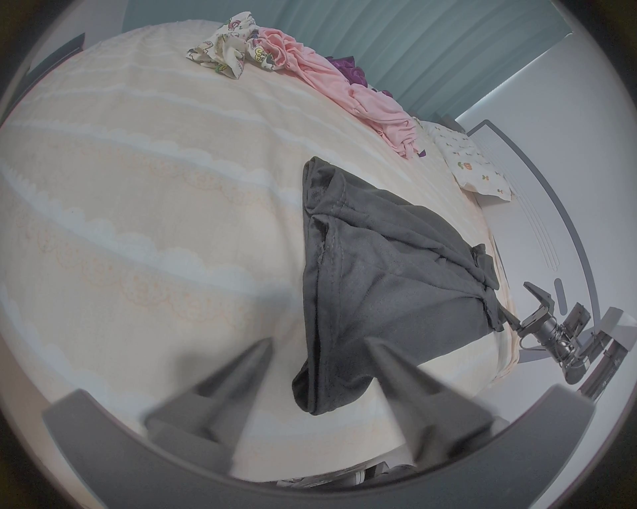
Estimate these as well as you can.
Length of the straight line joining point column 379, row 188 and point column 305, row 279 (centimetres)? Just the number. 16.2
Can you tell how far point column 379, row 188 is from the camera (centimetres)? Just the number. 20.5
Find the distance between point column 257, row 150 and the camera. [centimetres] Just the number. 13.3
Order point column 379, row 189 and point column 200, row 296 by distance to the camera: which is closest? point column 200, row 296
Does point column 413, row 294 lie farther from the camera than point column 305, row 279? Yes.
